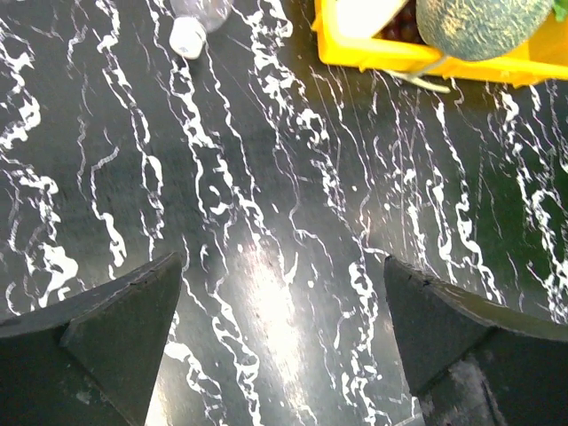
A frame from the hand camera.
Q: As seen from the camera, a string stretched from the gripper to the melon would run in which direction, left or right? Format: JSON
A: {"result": "right"}
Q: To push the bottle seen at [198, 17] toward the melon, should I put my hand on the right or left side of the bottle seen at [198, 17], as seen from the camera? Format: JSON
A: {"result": "left"}
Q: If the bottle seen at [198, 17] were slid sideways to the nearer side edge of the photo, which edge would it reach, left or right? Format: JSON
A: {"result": "left"}
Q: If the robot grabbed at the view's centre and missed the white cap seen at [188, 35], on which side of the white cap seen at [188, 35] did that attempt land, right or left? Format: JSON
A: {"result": "right"}
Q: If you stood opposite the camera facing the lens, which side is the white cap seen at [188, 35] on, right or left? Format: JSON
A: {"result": "right"}
